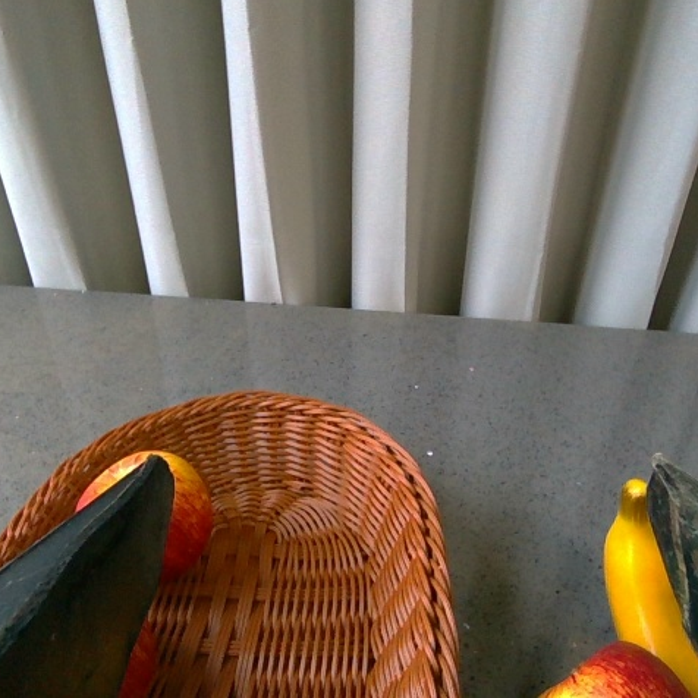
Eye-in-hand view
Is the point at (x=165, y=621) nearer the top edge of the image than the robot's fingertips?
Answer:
no
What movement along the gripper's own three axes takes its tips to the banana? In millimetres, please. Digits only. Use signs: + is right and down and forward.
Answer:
(145, 199, 120)
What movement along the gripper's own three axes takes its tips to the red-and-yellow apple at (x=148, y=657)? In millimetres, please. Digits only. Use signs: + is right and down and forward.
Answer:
(-107, 198, 93)
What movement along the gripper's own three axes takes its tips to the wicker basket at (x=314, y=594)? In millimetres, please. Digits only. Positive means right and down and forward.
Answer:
(-30, 219, 145)
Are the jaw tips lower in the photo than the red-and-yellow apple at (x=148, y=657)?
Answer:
no
